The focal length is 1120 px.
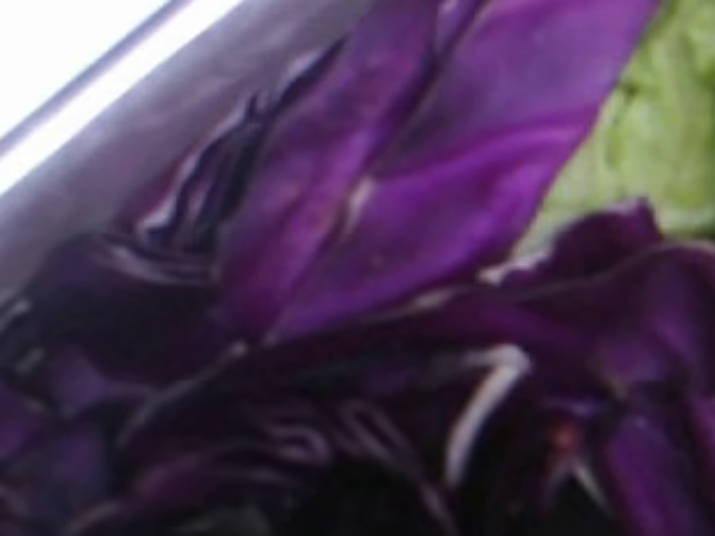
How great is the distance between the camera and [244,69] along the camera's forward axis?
10.8cm

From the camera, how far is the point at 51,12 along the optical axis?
0.419 ft

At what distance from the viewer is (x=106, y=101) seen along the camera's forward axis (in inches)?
3.88

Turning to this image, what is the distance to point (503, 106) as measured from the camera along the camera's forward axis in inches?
4.46

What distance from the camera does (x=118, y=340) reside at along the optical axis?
111mm

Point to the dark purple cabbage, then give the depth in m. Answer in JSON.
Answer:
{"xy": [395, 319], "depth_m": 0.112}

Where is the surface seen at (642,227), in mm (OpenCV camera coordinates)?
(29, -4, 113)

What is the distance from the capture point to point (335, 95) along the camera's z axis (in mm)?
110

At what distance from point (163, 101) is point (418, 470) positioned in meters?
0.041

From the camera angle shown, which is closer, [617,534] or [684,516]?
[617,534]

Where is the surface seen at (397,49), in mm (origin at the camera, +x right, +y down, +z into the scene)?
(4, -22, 111)

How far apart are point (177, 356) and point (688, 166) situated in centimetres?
5.6

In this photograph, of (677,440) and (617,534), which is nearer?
(617,534)

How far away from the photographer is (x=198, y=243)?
10.9 cm

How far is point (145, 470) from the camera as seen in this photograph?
114mm

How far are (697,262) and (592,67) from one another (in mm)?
23

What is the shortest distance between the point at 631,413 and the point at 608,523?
1.9 centimetres
